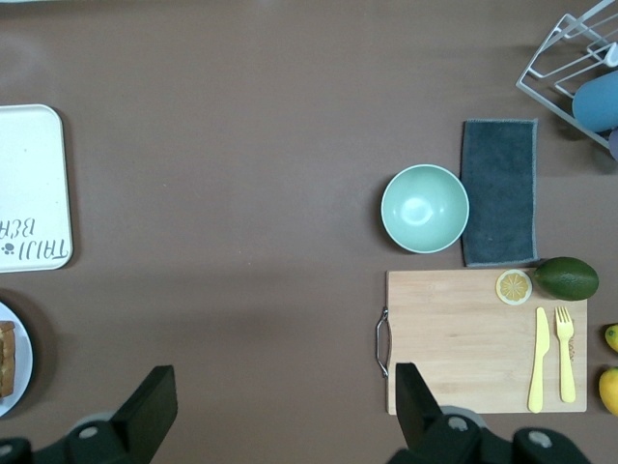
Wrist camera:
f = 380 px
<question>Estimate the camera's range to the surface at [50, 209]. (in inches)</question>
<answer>It's about 23.8 in away.</answer>
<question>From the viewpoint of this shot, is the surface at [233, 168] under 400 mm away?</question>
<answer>Nope.</answer>
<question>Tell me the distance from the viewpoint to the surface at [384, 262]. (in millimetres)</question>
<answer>I'd estimate 613 mm.</answer>
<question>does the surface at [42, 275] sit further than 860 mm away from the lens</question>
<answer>Nope.</answer>
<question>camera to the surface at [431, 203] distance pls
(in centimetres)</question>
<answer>It's about 59.8 cm away.</answer>
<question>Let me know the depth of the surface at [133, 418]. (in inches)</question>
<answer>4.5 in or so.</answer>
